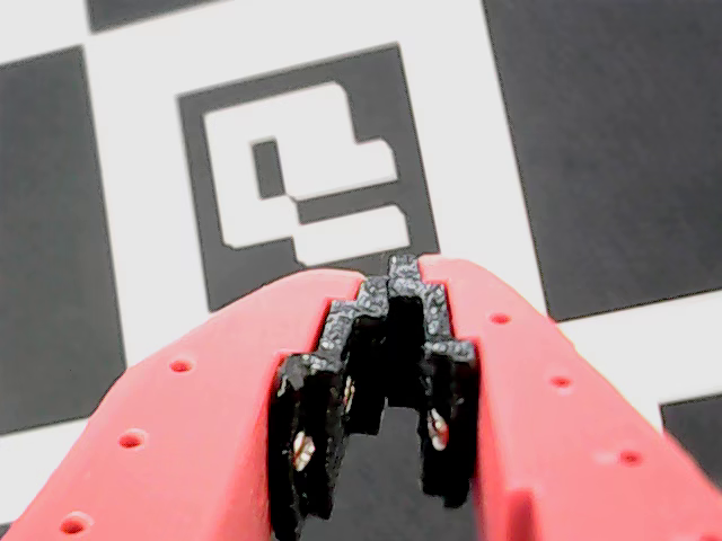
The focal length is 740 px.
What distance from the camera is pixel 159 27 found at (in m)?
0.15

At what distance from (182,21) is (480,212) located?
0.08m

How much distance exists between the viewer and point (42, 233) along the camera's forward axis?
0.14 metres

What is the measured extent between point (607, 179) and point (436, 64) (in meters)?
0.04

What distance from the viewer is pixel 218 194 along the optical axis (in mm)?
137

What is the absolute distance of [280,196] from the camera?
0.14 metres

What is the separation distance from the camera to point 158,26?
155 mm

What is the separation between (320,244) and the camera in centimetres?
13.0

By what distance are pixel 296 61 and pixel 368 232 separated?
0.04 meters

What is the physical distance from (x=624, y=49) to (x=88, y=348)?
0.11 m

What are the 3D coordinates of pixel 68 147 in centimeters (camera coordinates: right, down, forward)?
(-6.6, -2.5, 15.0)

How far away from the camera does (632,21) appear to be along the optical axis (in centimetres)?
13.1

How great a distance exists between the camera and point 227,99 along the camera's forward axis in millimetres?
147

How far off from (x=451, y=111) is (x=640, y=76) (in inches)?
1.34

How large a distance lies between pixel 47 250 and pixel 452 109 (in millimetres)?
84

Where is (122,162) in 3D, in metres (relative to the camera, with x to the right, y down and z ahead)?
(-0.053, -0.021, 0.146)

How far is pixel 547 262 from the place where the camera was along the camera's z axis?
4.79 inches

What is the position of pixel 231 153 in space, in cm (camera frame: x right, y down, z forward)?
(-2.9, -2.1, 14.0)
